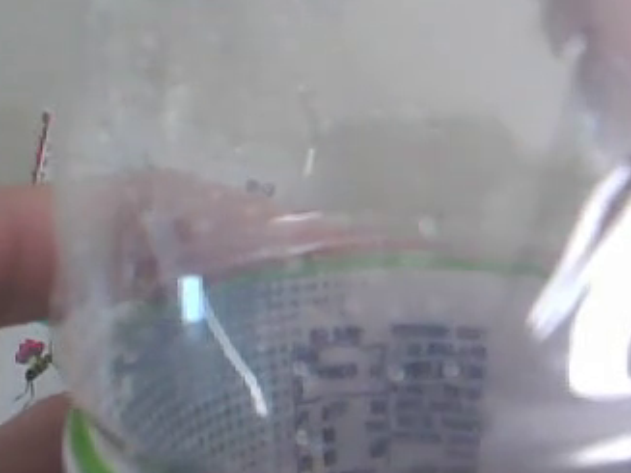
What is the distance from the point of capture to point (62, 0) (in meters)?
0.228

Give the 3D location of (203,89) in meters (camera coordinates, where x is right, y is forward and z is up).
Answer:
(-0.025, 0.222, 0.033)

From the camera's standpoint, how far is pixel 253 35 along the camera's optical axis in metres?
0.221

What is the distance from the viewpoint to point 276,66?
0.718 ft

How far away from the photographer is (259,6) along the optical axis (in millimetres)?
222

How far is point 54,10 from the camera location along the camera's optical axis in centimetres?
22.8

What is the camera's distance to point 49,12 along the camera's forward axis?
0.749 feet

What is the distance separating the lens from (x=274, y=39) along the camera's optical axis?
0.220 m

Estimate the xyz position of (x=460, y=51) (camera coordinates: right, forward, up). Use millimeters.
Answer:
(32, 213, 42)

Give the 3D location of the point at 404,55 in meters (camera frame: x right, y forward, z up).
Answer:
(0.020, 0.215, 0.041)

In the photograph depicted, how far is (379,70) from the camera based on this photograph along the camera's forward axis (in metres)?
0.215

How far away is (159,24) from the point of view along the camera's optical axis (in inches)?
8.90
